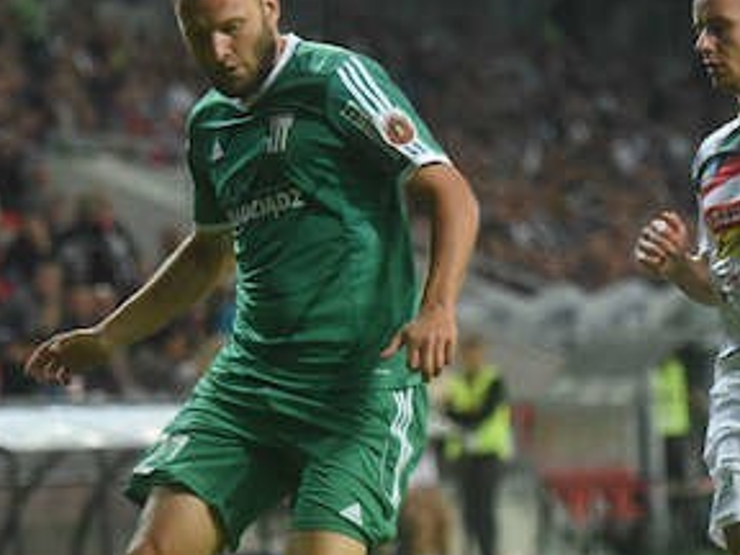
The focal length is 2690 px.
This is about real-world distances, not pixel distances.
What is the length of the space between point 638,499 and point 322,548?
18556 mm

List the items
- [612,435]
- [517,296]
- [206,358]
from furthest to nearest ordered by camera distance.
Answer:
[517,296]
[612,435]
[206,358]

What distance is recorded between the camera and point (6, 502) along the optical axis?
1820 cm

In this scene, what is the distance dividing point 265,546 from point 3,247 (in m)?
4.31

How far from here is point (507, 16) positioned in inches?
1546

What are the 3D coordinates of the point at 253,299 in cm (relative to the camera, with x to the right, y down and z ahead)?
(-30, 6, 683)

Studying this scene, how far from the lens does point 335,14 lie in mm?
34991

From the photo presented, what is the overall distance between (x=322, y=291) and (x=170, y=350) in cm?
1652

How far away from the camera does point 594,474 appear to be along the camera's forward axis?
24.8 meters

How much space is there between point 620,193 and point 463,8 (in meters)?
4.39

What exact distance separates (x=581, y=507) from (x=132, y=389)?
462cm

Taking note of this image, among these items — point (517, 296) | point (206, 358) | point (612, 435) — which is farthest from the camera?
point (517, 296)

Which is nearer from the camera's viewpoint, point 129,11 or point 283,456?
point 283,456

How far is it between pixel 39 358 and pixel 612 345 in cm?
1917

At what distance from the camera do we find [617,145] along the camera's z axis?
3724cm

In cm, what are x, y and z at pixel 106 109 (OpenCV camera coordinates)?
(-288, -184, 2946)

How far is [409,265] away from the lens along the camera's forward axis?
6.87 m

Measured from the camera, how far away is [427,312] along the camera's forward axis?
631 cm

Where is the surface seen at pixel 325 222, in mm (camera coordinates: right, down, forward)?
(-112, -138, 6725)

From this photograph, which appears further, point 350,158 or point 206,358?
point 206,358

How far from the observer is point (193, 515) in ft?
21.6

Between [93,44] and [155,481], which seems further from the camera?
[93,44]

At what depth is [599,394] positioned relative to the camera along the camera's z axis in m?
25.7
